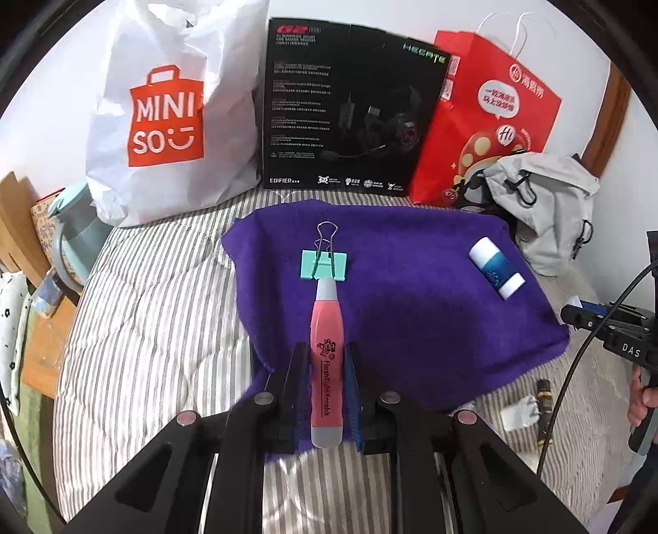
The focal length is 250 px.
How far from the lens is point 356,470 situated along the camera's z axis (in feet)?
0.49

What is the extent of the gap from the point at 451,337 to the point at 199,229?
30.2 centimetres

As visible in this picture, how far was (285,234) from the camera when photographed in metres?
0.25

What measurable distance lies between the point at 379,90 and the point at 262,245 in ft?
0.73

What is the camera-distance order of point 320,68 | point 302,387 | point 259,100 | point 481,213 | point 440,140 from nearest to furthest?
point 302,387
point 320,68
point 259,100
point 440,140
point 481,213

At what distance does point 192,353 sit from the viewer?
18.8 centimetres

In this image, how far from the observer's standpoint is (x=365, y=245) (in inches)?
10.82

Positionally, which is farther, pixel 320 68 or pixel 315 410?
pixel 320 68

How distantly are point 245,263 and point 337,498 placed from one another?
201 mm

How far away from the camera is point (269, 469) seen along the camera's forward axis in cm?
14.3

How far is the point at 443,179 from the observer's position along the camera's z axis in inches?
12.18

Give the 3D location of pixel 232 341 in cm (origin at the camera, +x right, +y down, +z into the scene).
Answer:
(-7.8, 4.8, 20.0)

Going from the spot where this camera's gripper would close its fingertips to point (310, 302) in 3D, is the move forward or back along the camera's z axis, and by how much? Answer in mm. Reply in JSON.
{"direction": "forward", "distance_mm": 94}

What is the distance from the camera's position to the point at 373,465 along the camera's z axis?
15.1 cm

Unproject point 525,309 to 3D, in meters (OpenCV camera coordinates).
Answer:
(0.254, 0.031, 0.245)

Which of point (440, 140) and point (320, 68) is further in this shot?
point (440, 140)

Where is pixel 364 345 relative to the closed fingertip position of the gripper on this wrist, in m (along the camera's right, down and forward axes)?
(0.034, 0.016, 0.075)

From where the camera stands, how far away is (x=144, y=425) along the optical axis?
142 millimetres

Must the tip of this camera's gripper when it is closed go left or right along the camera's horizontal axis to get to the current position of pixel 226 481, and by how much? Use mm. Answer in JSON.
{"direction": "left", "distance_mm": 22}

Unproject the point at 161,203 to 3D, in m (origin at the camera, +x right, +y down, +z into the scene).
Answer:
(-0.191, -0.096, 0.240)

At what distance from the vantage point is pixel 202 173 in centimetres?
23.3

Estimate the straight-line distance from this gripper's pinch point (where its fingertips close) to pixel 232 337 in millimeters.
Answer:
107

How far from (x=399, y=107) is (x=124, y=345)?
39.5 cm

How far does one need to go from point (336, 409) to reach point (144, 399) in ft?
0.55

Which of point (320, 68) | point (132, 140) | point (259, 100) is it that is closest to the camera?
point (132, 140)

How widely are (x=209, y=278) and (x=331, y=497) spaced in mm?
223

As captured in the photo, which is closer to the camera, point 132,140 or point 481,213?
point 132,140
